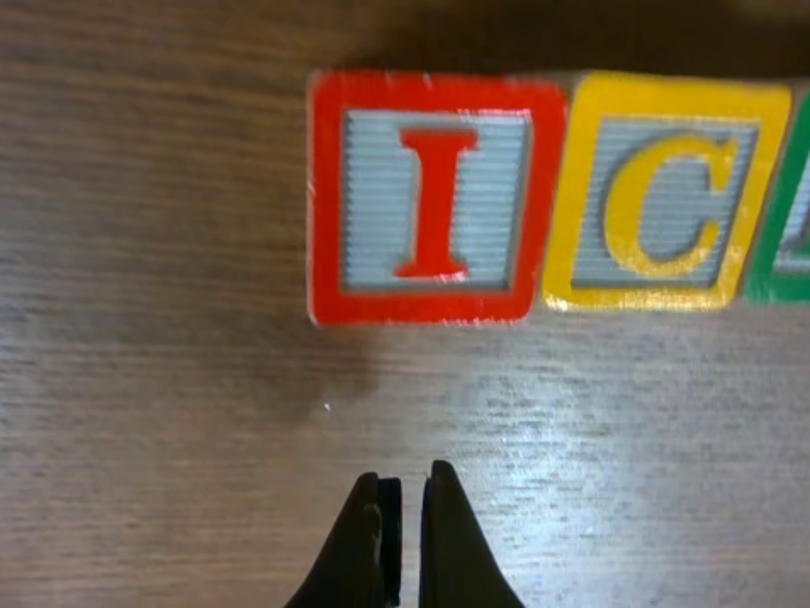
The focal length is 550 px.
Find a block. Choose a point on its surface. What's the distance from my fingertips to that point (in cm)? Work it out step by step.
Where the fingertips would meet: at (386, 501), depth ≈ 9.5 cm
Block: at (675, 138), depth ≈ 6.9 cm
Ahead = object depth − fingertip depth = 6.9 − 9.5 = -2.6 cm
Right of the fingertips ≈ 3.6 cm
Down from the fingertips ≈ -5.5 cm
Straight-line distance = √(ahead² + right² + down²) = √((-2.6)² + 3.6² + (-5.5)²) = 7.1 cm
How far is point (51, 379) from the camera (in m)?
0.100
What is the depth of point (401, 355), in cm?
10.8
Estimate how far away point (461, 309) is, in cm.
7.5
